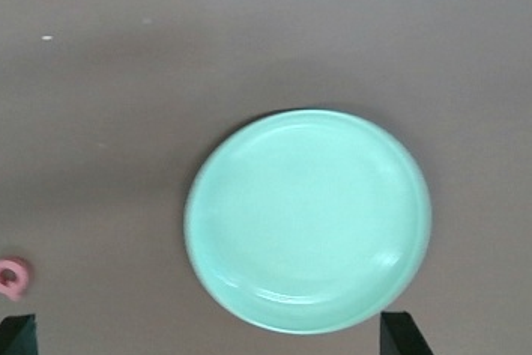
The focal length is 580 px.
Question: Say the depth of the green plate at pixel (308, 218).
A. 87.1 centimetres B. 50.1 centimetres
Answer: B

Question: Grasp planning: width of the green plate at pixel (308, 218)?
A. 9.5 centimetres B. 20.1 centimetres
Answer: B

